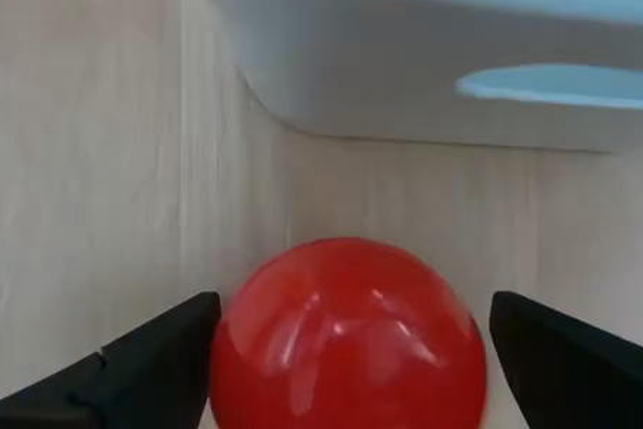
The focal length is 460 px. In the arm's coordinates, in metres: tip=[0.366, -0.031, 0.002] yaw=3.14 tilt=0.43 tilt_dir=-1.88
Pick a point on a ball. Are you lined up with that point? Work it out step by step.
Ball: at (347, 382)
Spot straight below the gripper: (360, 316)
Offset right in the image ~ -0.009 m
Offset up in the image ~ -0.007 m
Image right, in the arm's axes = (cos(yaw), sin(yaw)) = (cos(3.14), sin(3.14)) = (-1.000, 0.002)
Image up, in the arm's axes = (-sin(yaw), cos(yaw)) = (-0.002, -1.000)
Move = offset right * image right + offset up * image up = -0.009 * (-1.000, 0.002) + (-0.007) * (-0.002, -1.000) = (0.009, 0.007) m
Goal = tip + move = (0.366, -0.031) + (0.009, 0.007) = (0.375, -0.024) m
Length of the move = sqrt(0.009**2 + 0.007**2) = 0.011 m
Lined up (within 0.02 m)? 0.011 < 0.02, so yes
